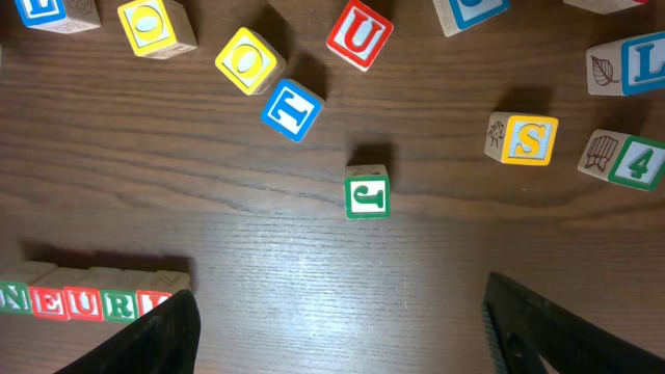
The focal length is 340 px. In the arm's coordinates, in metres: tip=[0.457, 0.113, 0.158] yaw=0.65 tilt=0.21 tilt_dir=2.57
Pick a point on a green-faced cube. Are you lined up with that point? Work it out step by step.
Green-faced cube: at (366, 181)
Going straight down, the gripper lands at: (344, 191)
Error right in the picture: about 0.015 m
Error up in the picture: about 0.008 m
Picture right, in the arm's axes = (cos(yaw), sin(yaw)) = (cos(0.65), sin(0.65)) = (0.796, 0.605)
Picture up, in the arm's axes = (-sin(yaw), cos(yaw)) = (-0.605, 0.796)
Move = error right * picture right + error up * picture up = 0.015 * (0.796, 0.605) + 0.008 * (-0.605, 0.796) = (0.007, 0.015) m
Target = tip + move = (0.457, 0.113) + (0.007, 0.015) = (0.464, 0.128) m
Length of the move = sqrt(0.007^2 + 0.015^2) = 0.017 m
Lined up (within 0.02 m)? 0.017 < 0.02, so yes
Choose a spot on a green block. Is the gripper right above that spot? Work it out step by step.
Green block: at (638, 169)
Going straight down, the gripper lands at: (344, 191)
Error right in the picture: about 0.182 m
Error up in the picture: about 0.019 m
Picture right, in the arm's axes = (cos(yaw), sin(yaw)) = (cos(0.65), sin(0.65)) = (0.796, 0.605)
Picture up, in the arm's axes = (-sin(yaw), cos(yaw)) = (-0.605, 0.796)
Move = error right * picture right + error up * picture up = 0.182 * (0.796, 0.605) + 0.019 * (-0.605, 0.796) = (0.133, 0.125) m
Target = tip + move = (0.457, 0.113) + (0.133, 0.125) = (0.590, 0.238) m
Length of the move = sqrt(0.133^2 + 0.125^2) = 0.183 m
Lined up (within 0.02 m)? 0.183 >= 0.02, so no
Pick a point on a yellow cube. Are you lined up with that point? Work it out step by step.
Yellow cube: at (153, 19)
Going straight down, the gripper lands at: (344, 191)
Error right in the picture: about -0.117 m
Error up in the picture: about 0.107 m
Picture right, in the arm's axes = (cos(yaw), sin(yaw)) = (cos(0.65), sin(0.65)) = (0.796, 0.605)
Picture up, in the arm's axes = (-sin(yaw), cos(yaw)) = (-0.605, 0.796)
Move = error right * picture right + error up * picture up = -0.117 * (0.796, 0.605) + 0.107 * (-0.605, 0.796) = (-0.158, 0.014) m
Target = tip + move = (0.457, 0.113) + (-0.158, 0.014) = (0.299, 0.127) m
Length of the move = sqrt((-0.158)^2 + 0.014^2) = 0.159 m
Lined up (within 0.02 m)? 0.159 >= 0.02, so no
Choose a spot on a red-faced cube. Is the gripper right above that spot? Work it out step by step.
Red-faced cube: at (361, 31)
Going straight down, the gripper lands at: (344, 191)
Error right in the picture: about 0.008 m
Error up in the picture: about 0.098 m
Picture right, in the arm's axes = (cos(yaw), sin(yaw)) = (cos(0.65), sin(0.65)) = (0.796, 0.605)
Picture up, in the arm's axes = (-sin(yaw), cos(yaw)) = (-0.605, 0.796)
Move = error right * picture right + error up * picture up = 0.008 * (0.796, 0.605) + 0.098 * (-0.605, 0.796) = (-0.053, 0.083) m
Target = tip + move = (0.457, 0.113) + (-0.053, 0.083) = (0.404, 0.196) m
Length of the move = sqrt((-0.053)^2 + 0.083^2) = 0.098 m
Lined up (within 0.02 m)? 0.098 >= 0.02, so no
